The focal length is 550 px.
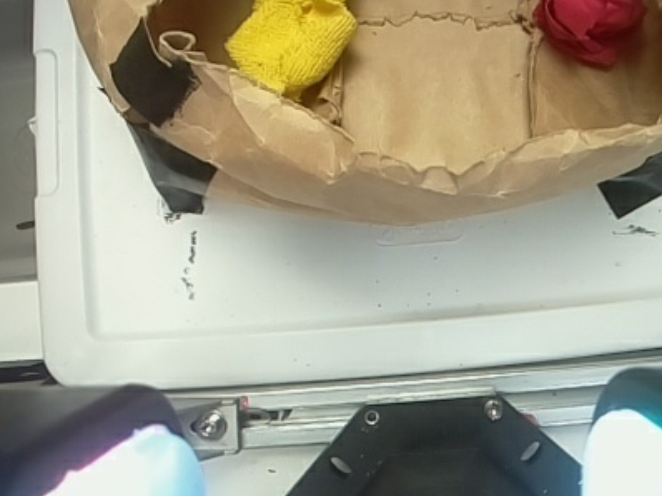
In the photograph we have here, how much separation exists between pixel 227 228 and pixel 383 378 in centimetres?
11.4

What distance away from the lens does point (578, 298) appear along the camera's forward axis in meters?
0.277

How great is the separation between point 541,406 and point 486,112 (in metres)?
0.156

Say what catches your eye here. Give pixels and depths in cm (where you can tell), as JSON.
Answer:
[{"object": "white lid", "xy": [413, 288], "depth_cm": 28.6}, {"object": "brown paper bag", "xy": [413, 160]}]

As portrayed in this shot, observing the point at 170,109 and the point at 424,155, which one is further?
the point at 424,155

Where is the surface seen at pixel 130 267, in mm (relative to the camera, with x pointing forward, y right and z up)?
(302, -108, -10)

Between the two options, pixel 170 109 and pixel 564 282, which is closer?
pixel 170 109

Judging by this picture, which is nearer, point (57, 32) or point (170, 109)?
point (170, 109)

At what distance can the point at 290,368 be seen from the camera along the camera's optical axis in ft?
0.952

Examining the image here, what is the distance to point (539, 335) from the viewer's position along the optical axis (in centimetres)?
27.7

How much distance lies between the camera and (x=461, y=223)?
285 millimetres

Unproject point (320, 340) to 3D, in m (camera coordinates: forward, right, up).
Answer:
(0.289, -0.006, -0.048)

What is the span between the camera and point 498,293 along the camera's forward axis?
281 mm

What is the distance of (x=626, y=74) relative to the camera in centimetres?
27.5

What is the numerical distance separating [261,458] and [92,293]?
0.126m

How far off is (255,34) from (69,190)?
13.8 cm

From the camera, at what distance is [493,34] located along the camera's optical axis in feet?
0.938

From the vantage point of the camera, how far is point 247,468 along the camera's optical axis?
29.0 cm
